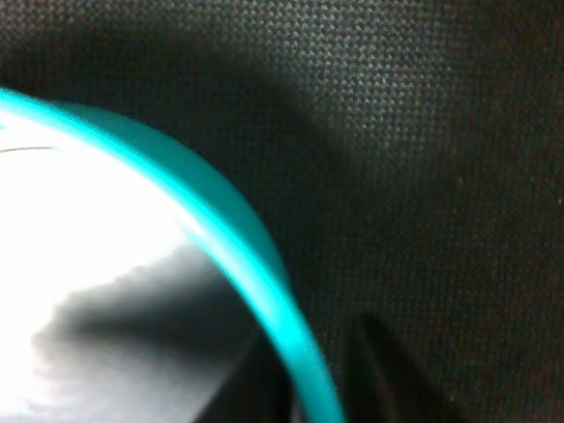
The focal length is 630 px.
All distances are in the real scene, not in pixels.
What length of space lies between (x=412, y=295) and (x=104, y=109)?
0.082 meters

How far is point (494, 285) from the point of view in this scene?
15.0 centimetres

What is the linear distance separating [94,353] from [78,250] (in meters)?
0.024

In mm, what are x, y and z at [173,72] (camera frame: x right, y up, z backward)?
(-24, 30, -137)

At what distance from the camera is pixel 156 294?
138 millimetres

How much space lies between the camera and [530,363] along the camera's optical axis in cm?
15.3

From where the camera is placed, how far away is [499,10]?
138 millimetres

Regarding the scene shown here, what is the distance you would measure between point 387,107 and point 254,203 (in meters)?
0.037

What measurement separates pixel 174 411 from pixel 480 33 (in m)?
0.109

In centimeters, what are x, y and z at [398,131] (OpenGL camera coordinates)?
(2.7, 1.8, -14.2)

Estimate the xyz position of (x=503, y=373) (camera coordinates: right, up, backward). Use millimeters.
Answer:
(54, -39, -153)

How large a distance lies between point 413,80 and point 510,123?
2.5cm

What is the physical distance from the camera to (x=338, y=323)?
149mm

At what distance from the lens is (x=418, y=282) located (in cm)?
14.9

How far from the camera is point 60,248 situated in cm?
13.6

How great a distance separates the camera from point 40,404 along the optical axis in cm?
14.5

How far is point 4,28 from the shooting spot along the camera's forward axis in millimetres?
134
